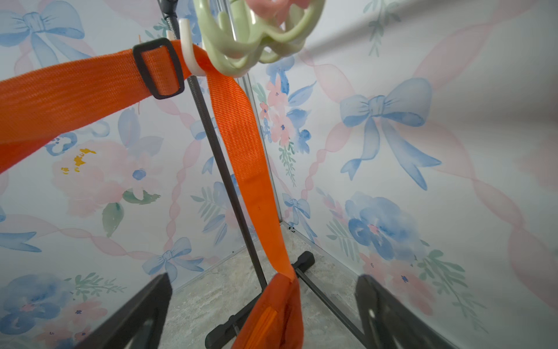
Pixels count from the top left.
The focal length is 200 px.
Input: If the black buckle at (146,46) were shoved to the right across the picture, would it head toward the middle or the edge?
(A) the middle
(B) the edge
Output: (A) the middle
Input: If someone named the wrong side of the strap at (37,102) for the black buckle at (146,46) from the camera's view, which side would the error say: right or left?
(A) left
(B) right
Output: (A) left
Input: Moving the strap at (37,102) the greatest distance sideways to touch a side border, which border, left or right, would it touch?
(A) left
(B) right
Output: (B) right
